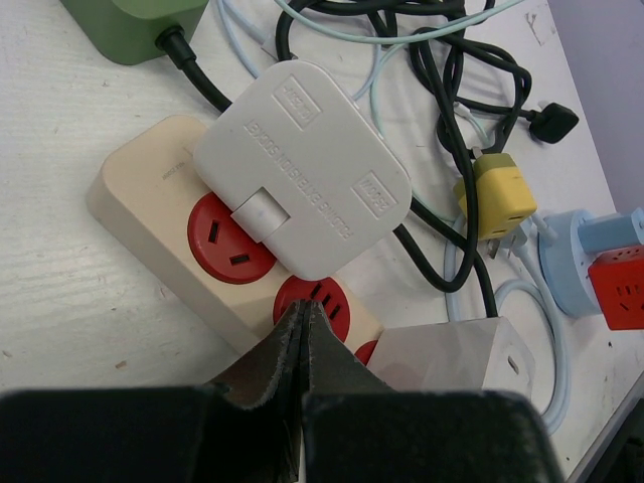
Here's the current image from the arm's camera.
the surface at column 352, row 225 range from camera: 12.9 cm
the surface at column 453, row 133 depth: 26.2 cm
the surface at column 175, row 21 z distance from camera: 15.8 cm
farther target (the surface at column 234, row 342, the surface at column 531, row 256): the surface at column 531, row 256
shallower of the surface at column 191, row 323 and the surface at column 290, row 372: the surface at column 290, row 372
true distance the surface at column 234, row 342 to the surface at column 531, row 256: 29.2 cm
the surface at column 453, row 133 ↔ the surface at column 175, row 21 distance: 18.0 cm
direct distance the surface at column 191, row 323–the surface at column 352, row 225: 7.8 cm
